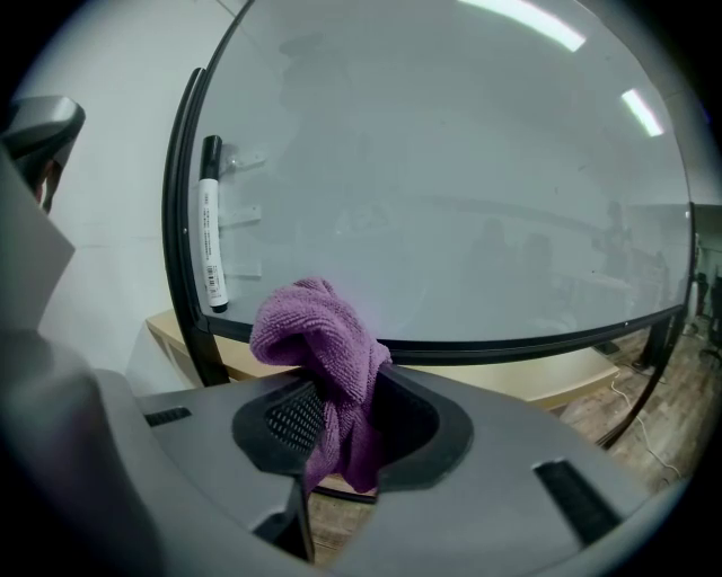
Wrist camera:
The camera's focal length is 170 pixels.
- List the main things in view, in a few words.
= Whiteboard, marker, purple cloth, gripper, wooden surface, floor
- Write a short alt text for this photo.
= A gripper holds a purple cloth in front of a whiteboard with a marker at its left edge.
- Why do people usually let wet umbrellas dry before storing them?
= To prevent mildew and rust
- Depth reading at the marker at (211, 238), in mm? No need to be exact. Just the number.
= 106
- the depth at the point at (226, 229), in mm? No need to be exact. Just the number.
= 110
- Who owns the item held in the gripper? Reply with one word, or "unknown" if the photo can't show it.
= Unknown
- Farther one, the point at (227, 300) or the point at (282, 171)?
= point at (227, 300)
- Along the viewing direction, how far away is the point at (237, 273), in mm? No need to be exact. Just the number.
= 118
